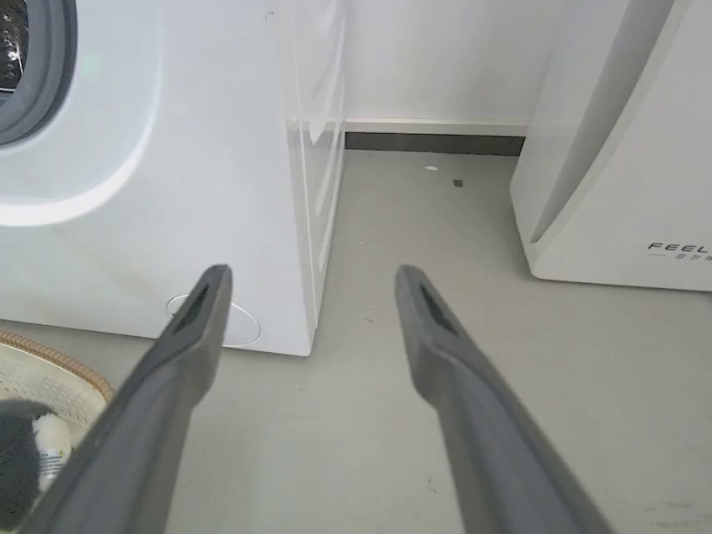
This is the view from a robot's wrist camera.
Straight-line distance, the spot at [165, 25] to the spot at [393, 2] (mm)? 547 mm
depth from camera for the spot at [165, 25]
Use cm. 23.1 cm
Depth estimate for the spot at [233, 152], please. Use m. 0.296 m
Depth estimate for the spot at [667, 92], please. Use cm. 40.1 cm
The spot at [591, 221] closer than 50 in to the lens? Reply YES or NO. YES
